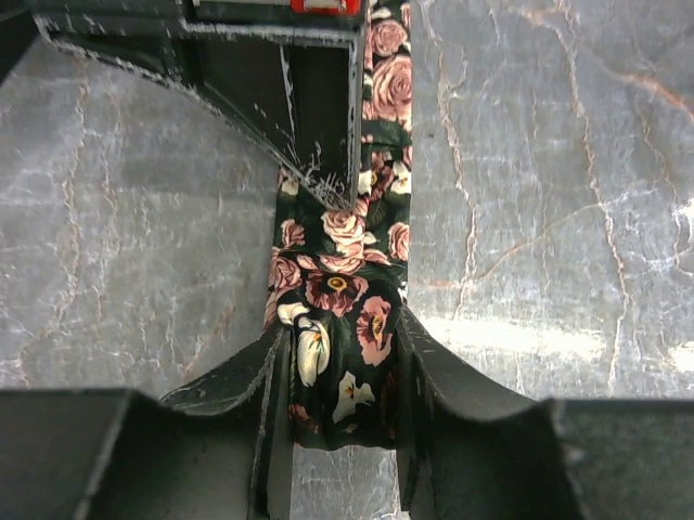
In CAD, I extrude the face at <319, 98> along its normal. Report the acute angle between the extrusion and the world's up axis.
57°
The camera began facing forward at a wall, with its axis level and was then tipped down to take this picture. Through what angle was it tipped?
73°
